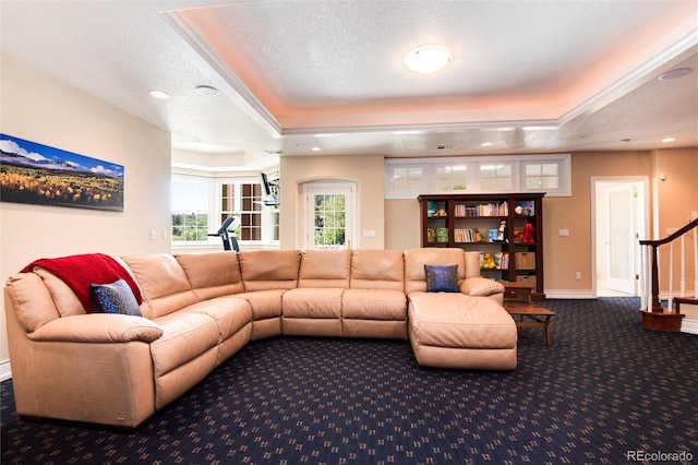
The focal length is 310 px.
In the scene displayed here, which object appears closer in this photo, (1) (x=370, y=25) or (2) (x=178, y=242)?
(1) (x=370, y=25)

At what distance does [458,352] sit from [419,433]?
0.89 metres

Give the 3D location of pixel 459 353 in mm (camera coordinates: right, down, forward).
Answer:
(884, 962, 2443)

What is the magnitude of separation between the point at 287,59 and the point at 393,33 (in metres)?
1.03

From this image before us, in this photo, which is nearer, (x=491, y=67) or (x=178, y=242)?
(x=491, y=67)

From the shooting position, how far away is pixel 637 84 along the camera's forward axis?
9.45 feet

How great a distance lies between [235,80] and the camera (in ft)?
9.69

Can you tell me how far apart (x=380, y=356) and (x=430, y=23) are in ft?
9.26

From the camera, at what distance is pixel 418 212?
564 cm

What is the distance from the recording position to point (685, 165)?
512cm

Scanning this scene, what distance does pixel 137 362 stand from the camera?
5.71ft

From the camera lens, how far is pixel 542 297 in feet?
16.7

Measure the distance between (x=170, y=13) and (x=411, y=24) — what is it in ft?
5.68

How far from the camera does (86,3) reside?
1930 millimetres

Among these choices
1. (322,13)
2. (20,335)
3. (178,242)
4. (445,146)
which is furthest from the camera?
(178,242)

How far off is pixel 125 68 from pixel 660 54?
4495 millimetres

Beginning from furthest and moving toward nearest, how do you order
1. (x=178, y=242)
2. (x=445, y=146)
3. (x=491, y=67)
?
1. (x=178, y=242)
2. (x=445, y=146)
3. (x=491, y=67)

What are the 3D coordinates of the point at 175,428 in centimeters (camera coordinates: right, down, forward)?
(-101, 113, 177)

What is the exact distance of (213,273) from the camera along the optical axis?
3371 mm

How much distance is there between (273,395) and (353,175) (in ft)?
13.3

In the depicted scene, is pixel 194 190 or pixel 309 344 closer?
pixel 309 344

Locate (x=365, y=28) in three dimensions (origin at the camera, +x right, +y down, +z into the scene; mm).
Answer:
(135, -1629, 2451)

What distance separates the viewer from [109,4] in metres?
1.93
